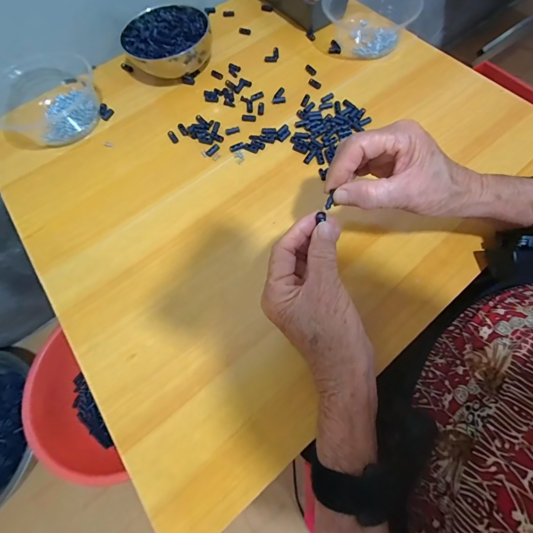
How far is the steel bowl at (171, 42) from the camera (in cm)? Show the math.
Edges: (120, 41), (212, 41)
Physical span ≈ 13.7 cm
Span in pixels = 212 - 120 = 92 px
Focal length ≈ 330 px
Depth = focal length · physical span / span in pixels = 330 · 13.7 / 92 = 49.1 cm
